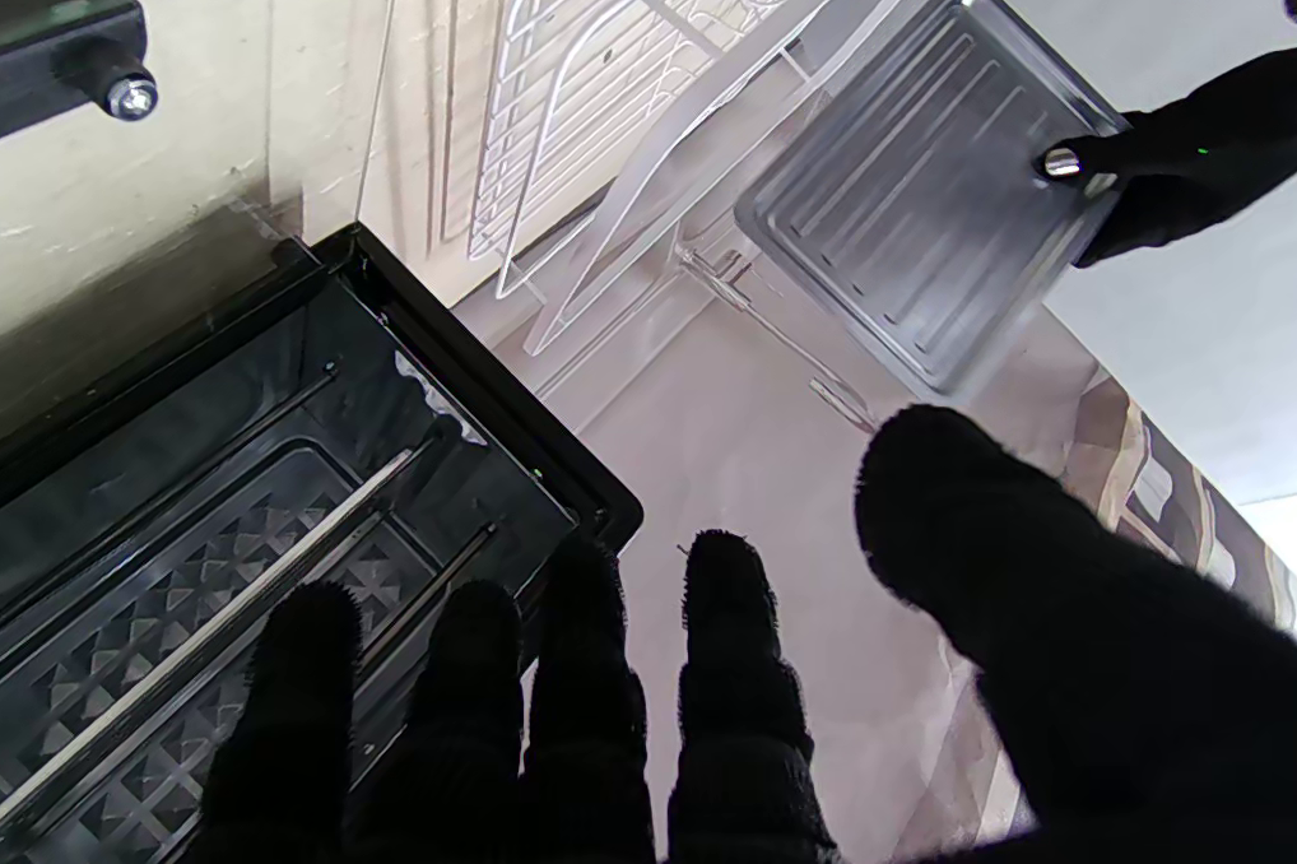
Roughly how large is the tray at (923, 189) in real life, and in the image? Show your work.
Actual size ≈ 16.5 cm
Edges: (843, 89), (1050, 283)
Apparent size = √((1050 - 843)² + (283 - 89)²) = 284 px
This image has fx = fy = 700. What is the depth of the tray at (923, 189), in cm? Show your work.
Distance from the camera = focal length · actual size / apparent size = 700 · 16.5 / 284 = 40.7 cm
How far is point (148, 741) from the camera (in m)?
0.330
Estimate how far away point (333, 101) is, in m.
0.251
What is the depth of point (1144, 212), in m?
0.399
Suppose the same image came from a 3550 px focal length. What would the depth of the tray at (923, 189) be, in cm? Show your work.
Distance from the camera = focal length · actual size / apparent size = 3550 · 16.5 / 284 = 206.2 cm
